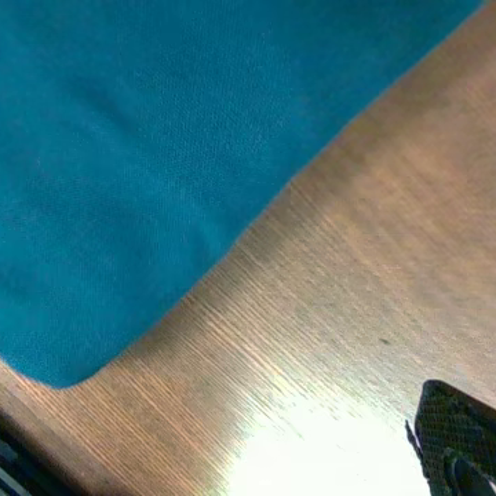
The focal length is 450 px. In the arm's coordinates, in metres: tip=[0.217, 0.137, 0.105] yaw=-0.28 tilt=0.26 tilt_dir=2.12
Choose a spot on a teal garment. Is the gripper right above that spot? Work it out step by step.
Teal garment: pixel (51, 145)
Where the gripper would land: (252, 254)
Gap right in the picture ≈ -0.068 m
Gap up in the picture ≈ 0.050 m
Picture right, in the arm's axes = (cos(yaw), sin(yaw)) = (cos(-0.28), sin(-0.28)) = (0.961, -0.276)
Picture up, in the arm's axes = (-sin(yaw), cos(yaw)) = (0.276, 0.961)
Move = gap right * picture right + gap up * picture up = -0.068 * (0.961, -0.276) + 0.050 * (0.276, 0.961) = (-0.052, 0.067) m
New position = tip + move = (0.217, 0.137) + (-0.052, 0.067) = (0.165, 0.204) m
Length of the move = sqrt((-0.052)^2 + 0.067^2) = 0.085 m
Lined up (within 0.02 m)? 0.085 >= 0.02, so no
